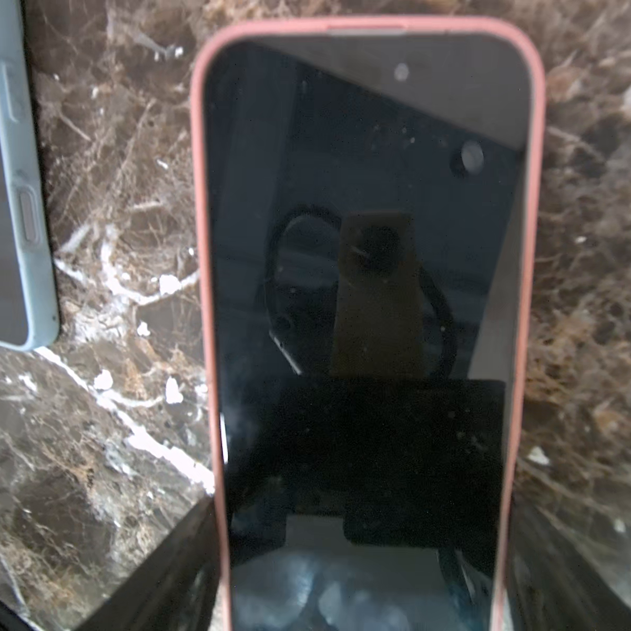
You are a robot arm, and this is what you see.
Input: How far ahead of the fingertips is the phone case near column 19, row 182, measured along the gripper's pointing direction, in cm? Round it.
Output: Roughly 8 cm ahead of the tips.
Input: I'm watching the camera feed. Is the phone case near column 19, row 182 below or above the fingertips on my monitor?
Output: The phone case near column 19, row 182 appears above the fingertips in the photo.
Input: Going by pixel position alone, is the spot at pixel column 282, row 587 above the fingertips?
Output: No.
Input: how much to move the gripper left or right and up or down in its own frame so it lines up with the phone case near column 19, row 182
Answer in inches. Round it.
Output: You'd move 5 in to the left and 3 in up.
